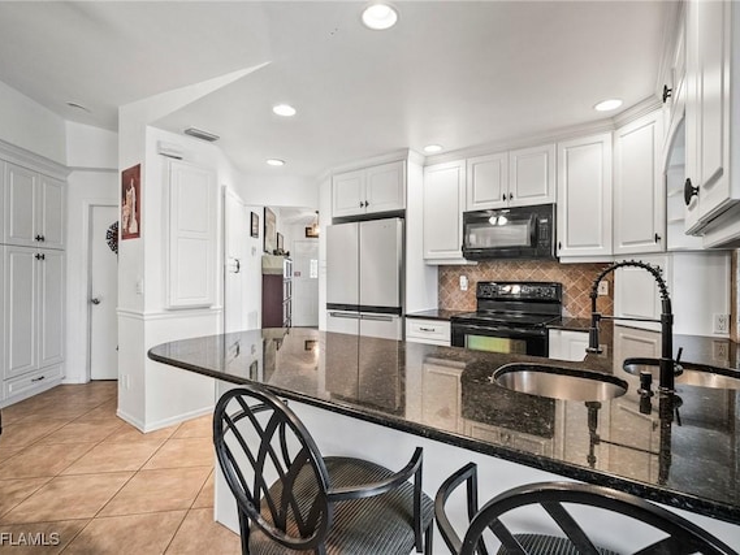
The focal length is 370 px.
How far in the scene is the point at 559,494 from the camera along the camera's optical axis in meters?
0.49

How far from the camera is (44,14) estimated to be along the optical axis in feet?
6.32

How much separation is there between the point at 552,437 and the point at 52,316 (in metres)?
4.52

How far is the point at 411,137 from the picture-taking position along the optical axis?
3.00 meters

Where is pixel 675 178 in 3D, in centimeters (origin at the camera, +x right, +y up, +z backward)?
(180, 58, -208)

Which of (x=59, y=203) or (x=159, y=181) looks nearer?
(x=159, y=181)

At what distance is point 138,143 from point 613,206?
3.53m

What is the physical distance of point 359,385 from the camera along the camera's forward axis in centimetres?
110

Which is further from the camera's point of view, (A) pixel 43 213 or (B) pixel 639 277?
(A) pixel 43 213

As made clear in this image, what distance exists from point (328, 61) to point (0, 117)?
2.70 metres

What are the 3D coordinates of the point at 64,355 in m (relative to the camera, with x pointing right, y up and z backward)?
(-3.07, -0.79, -3.87)

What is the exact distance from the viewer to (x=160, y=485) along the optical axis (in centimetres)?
215

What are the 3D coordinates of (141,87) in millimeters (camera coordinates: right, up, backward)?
(-1546, 1289, -2575)

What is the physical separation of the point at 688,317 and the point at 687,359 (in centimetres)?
81

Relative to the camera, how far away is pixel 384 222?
10.9 ft

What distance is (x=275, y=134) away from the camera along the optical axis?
119 inches

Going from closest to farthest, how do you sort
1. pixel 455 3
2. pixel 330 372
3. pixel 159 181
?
pixel 330 372
pixel 455 3
pixel 159 181

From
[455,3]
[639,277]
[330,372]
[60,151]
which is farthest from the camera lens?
[60,151]

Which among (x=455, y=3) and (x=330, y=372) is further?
(x=455, y=3)

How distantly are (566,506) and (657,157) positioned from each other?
7.41ft

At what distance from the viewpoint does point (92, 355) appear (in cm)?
398

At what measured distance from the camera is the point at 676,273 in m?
2.11

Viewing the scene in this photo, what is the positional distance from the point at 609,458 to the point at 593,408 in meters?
0.26
